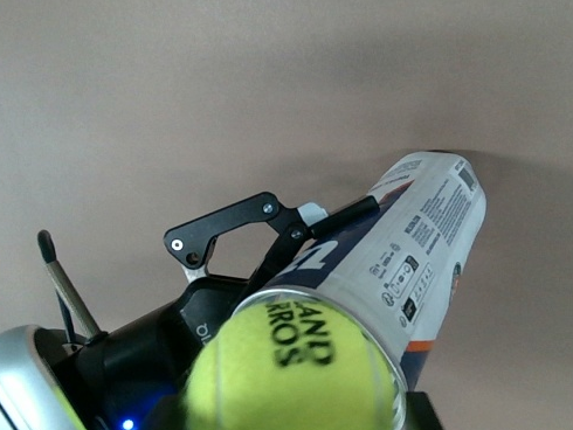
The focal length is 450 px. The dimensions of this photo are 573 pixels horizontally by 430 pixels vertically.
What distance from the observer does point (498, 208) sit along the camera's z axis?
0.30 meters

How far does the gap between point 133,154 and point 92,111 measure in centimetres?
5.9

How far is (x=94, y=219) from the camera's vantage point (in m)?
0.53

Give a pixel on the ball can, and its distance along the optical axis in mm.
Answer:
(409, 258), 179 mm

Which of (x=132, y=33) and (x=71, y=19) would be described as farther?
(x=71, y=19)

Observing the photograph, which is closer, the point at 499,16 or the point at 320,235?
the point at 320,235

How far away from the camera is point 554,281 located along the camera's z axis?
30.0 centimetres

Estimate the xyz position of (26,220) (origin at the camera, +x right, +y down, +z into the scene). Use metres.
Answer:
(-0.330, 0.008, 0.603)

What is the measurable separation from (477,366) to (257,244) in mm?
215

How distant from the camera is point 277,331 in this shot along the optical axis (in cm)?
13.7

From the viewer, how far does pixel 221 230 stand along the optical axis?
0.22 metres

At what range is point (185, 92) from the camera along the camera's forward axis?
397mm

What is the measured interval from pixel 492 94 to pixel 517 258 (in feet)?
0.38

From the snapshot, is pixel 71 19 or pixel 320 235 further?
pixel 71 19

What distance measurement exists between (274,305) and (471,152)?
0.21 meters

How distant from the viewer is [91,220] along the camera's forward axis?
53.6cm

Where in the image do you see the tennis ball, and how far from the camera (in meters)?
[292, 411], 0.126 meters

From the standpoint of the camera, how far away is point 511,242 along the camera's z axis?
12.01 inches

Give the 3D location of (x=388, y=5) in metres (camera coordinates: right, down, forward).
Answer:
(0.065, -0.133, 0.290)
